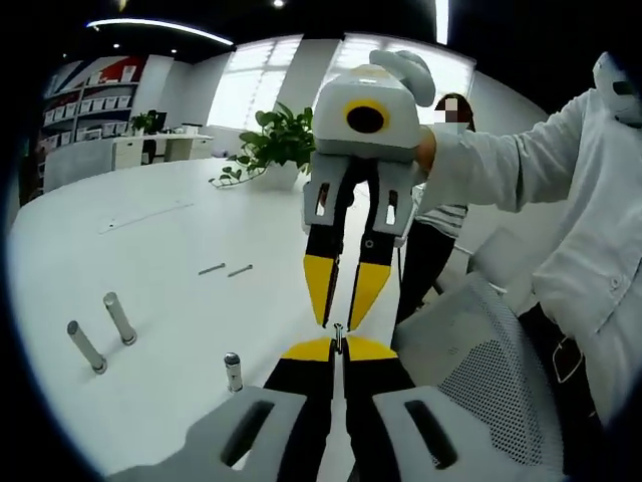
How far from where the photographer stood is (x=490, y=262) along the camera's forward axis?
4.022ft

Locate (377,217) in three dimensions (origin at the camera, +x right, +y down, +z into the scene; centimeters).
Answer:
(3.0, -2.0, 14.4)

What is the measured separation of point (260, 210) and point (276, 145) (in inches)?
12.07

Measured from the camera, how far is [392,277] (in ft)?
1.57

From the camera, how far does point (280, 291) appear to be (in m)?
0.33

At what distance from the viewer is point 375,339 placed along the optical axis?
0.29 meters

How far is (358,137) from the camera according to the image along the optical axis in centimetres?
12.7

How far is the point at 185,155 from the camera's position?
2.43m

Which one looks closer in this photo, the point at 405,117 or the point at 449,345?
the point at 405,117

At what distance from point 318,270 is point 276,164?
732 millimetres

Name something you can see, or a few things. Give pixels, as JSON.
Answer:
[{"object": "thin cotter pin", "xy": [339, 331]}]

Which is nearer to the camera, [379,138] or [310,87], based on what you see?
[379,138]

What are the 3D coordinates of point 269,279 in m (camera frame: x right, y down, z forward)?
(-0.110, 0.057, 0.342)

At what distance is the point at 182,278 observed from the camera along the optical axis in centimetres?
26.4

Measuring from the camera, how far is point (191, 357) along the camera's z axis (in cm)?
17.1

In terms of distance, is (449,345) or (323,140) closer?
(323,140)

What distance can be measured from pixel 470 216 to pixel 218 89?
15.310ft

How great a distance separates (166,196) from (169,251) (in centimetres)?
31.2
